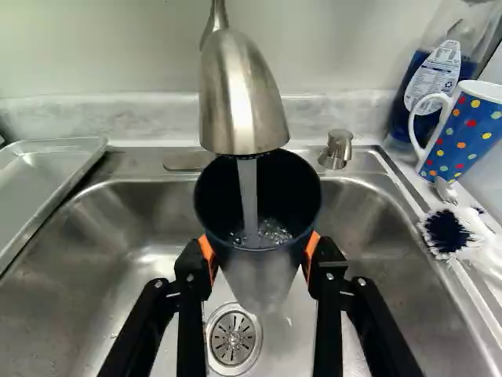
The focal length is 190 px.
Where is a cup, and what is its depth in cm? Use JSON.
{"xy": [467, 129], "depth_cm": 24.9}
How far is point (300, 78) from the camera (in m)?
0.354
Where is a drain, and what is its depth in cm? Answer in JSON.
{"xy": [234, 330], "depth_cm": 36.7}
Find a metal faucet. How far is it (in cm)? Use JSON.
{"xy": [333, 157], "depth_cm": 34.1}
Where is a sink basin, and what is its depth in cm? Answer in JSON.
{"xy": [70, 290], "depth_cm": 28.6}
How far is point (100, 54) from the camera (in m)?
0.319
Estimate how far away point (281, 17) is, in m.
0.291
